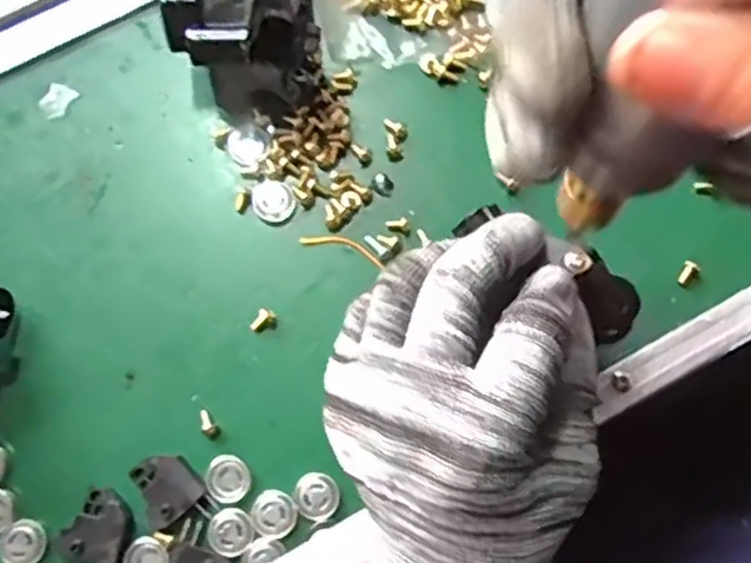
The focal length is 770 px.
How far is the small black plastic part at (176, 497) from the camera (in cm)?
31.2
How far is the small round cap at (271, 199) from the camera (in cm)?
33.9
